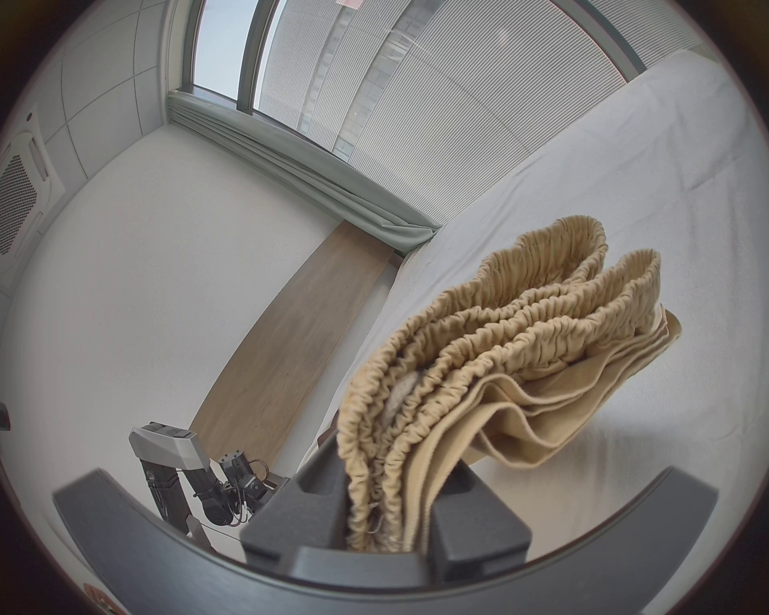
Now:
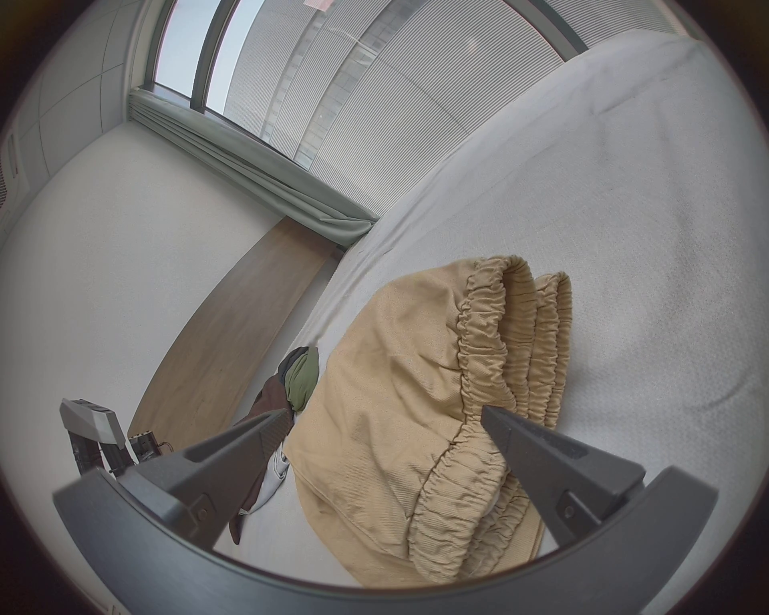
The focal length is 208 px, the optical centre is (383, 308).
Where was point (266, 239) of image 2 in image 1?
[327, 244]
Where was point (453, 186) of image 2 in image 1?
[547, 218]
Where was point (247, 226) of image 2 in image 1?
[306, 230]
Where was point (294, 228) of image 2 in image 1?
[353, 232]
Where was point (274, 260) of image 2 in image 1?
[336, 266]
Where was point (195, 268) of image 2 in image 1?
[257, 272]
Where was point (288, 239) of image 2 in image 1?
[348, 244]
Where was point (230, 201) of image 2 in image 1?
[286, 204]
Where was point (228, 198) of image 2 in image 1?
[285, 201]
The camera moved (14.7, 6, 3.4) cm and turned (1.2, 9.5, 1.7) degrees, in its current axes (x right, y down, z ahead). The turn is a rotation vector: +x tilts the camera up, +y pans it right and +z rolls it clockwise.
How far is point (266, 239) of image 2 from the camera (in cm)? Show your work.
In image 1: (327, 244)
Lens distortion: too large to triangulate
Depth by eye ≈ 107.9 cm
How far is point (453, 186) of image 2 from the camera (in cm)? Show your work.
In image 1: (547, 218)
Lens distortion: too large to triangulate
Depth by eye ≈ 39.5 cm
